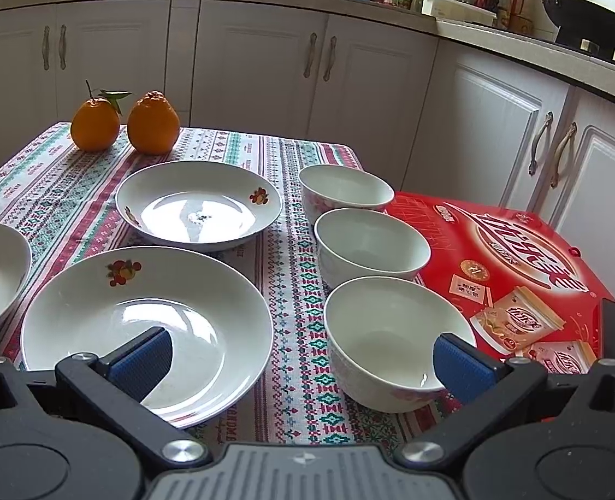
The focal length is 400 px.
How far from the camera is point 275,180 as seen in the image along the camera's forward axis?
574 mm

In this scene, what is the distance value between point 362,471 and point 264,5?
1257 mm

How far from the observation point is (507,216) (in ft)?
2.09

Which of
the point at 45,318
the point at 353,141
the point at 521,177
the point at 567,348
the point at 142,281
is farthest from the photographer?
the point at 353,141

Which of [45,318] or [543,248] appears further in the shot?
[543,248]

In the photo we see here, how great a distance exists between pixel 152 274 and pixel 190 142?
367 millimetres

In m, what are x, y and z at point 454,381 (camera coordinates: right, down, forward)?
(0.045, 0.041, 0.115)

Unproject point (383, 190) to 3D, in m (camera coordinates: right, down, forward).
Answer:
(0.092, -0.072, 0.484)

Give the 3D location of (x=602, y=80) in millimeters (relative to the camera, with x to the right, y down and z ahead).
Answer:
(523, -295, 533)

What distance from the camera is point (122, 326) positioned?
0.30 m

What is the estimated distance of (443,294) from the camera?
43.3 centimetres

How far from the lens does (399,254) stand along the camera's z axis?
0.40 m

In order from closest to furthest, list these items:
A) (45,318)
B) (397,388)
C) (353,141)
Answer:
(397,388) → (45,318) → (353,141)

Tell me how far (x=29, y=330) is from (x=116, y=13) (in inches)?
44.32

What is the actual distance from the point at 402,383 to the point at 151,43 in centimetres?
117.9

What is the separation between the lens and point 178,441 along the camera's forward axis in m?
0.06

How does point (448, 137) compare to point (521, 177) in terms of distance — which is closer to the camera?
point (521, 177)

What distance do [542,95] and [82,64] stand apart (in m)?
1.28

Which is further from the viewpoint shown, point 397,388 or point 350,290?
point 350,290

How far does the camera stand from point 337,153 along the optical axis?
2.314 ft

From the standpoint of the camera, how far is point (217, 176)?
0.50 m

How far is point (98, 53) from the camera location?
1.03 meters

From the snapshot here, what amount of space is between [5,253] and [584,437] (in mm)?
424
